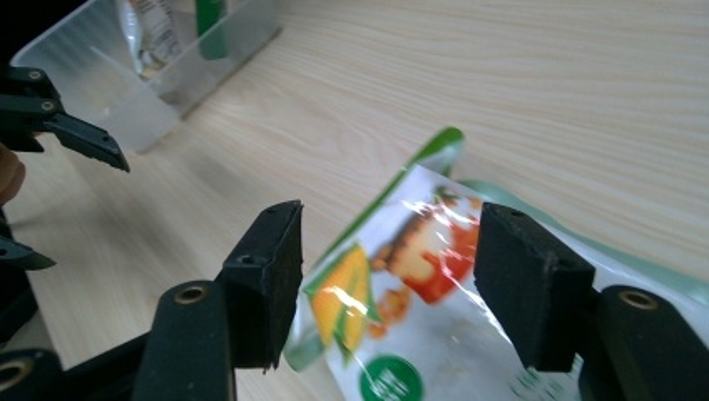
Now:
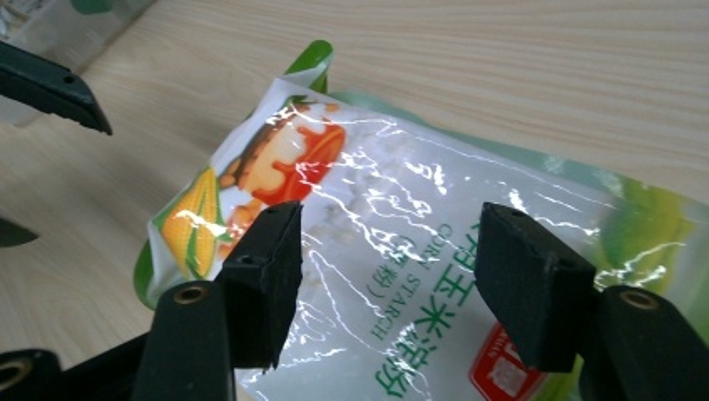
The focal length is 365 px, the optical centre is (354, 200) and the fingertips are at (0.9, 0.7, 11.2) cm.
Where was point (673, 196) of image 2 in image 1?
out of view
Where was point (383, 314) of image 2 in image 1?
out of view
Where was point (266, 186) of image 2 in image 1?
[416, 275]
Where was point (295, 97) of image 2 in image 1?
[437, 188]
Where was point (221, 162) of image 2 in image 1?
[371, 244]
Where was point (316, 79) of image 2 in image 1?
[446, 164]
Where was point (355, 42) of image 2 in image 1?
[466, 116]
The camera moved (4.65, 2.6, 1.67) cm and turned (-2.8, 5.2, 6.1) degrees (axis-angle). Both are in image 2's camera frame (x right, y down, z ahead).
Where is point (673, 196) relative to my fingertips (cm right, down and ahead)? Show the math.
Same point in image 1: out of view, so can't triangulate
Depth: about 12.1 cm
Right of the camera = (x - centre x) * depth / focal length = (673 - 354) * 12.1 / 365 = 10.6 cm
Down from the camera = (y - centre y) * depth / focal length = (196 - 200) * 12.1 / 365 = -0.1 cm
From the fingertips = (right, down, depth) - fingertips = (10.6, -0.1, 12.1) - (0.9, 0.7, 11.2) = (9.7, -0.8, 0.9) cm
Between the fingers? no
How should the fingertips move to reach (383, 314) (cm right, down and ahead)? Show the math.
Same point in image 1: out of view, so can't triangulate
Depth: about 12.1 cm
Right of the camera = (x - centre x) * depth / focal length = (383 - 354) * 12.1 / 365 = 1.0 cm
Down from the camera = (y - centre y) * depth / focal length = (314 - 200) * 12.1 / 365 = 3.8 cm
From the fingertips = (right, down, depth) - fingertips = (1.0, 3.8, 12.1) - (0.9, 0.7, 11.2) = (0.1, 3.1, 0.9) cm
Between the fingers? no
